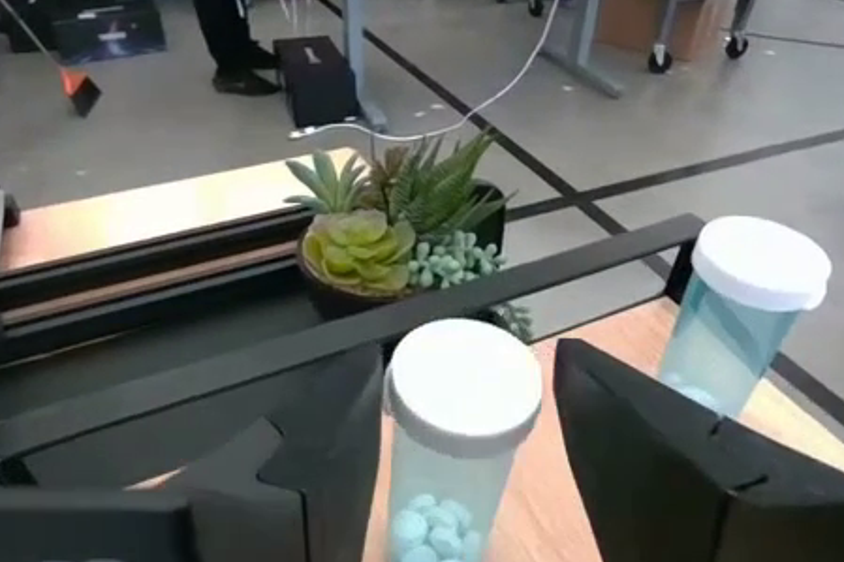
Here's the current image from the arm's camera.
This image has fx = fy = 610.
How far does the white cap at (463, 380) sit from the gripper fingertips?
=> approximately 12 mm
